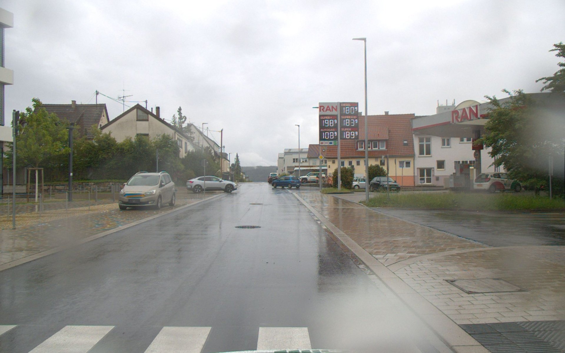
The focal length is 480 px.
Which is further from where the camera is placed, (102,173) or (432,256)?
(102,173)

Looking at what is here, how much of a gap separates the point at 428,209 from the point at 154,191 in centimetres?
1263

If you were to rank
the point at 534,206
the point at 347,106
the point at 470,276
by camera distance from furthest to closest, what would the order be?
the point at 347,106 > the point at 534,206 > the point at 470,276

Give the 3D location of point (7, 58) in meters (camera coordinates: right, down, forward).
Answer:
(-4.72, -1.85, 8.03)

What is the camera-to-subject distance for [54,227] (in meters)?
14.1

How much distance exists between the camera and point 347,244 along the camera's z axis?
11013mm

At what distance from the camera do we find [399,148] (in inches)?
2542

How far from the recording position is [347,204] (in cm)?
2387

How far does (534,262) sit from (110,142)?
5137cm

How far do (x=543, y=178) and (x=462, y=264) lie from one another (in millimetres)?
18184

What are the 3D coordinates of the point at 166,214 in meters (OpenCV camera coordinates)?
(-4.81, 1.55, 18.96)

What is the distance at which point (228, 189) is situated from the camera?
45526mm

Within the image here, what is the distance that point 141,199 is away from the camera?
2074 centimetres

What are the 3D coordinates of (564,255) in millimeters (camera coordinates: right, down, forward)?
(4960, 1386, 8483)

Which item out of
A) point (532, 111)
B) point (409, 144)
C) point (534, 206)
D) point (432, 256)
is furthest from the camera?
point (409, 144)

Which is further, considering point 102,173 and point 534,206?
point 102,173

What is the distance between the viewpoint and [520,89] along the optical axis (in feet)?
80.4

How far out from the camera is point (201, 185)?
4475 centimetres

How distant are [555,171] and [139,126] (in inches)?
1856

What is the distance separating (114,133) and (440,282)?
185ft

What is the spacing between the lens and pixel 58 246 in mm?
10222

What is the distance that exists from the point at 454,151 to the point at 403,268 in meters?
58.7

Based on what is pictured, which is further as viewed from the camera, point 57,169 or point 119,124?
point 119,124
